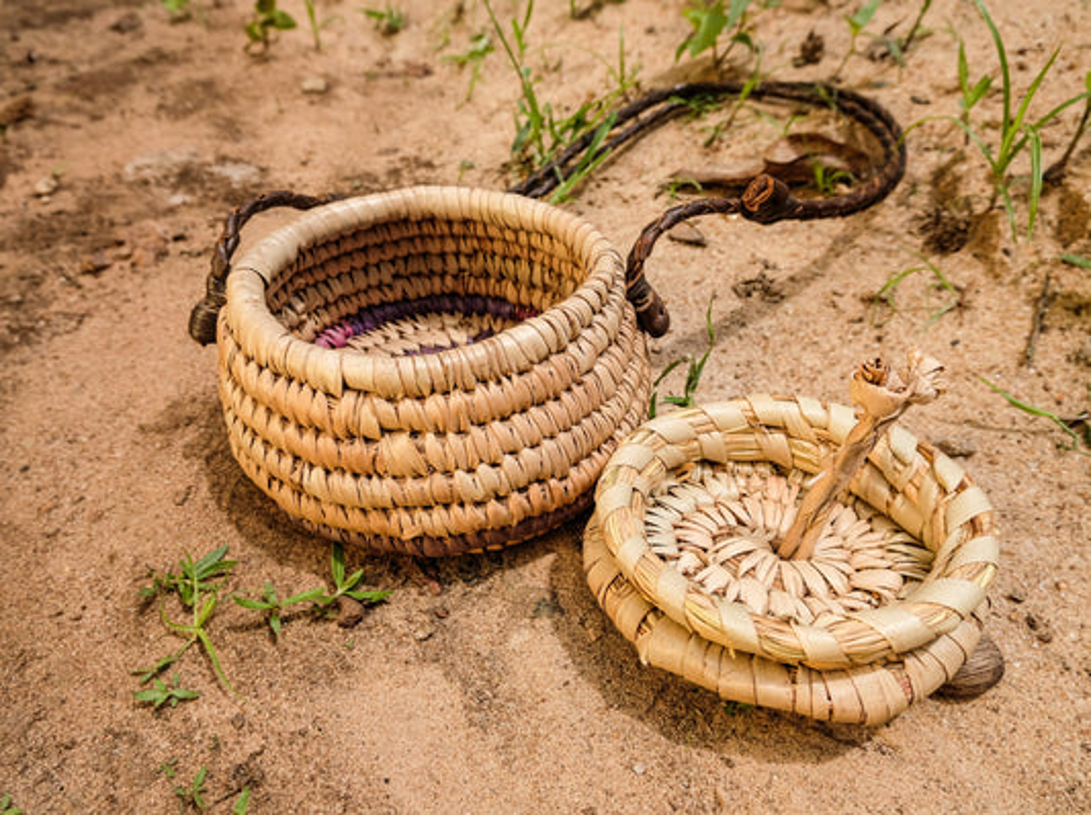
- I'd like to know the distance between the woven basket lid at column 768, row 592 and the sprouting plant at column 314, row 594.
- approx. 177 mm
- Looking at the coiled straw basket at column 428, row 369, how wide is it?
- approx. 167 mm
- Any idea how wide the woven basket lid is?
- approx. 147 mm
- Okay, and how long is the sprouting plant at column 314, row 594?
- approx. 59 mm
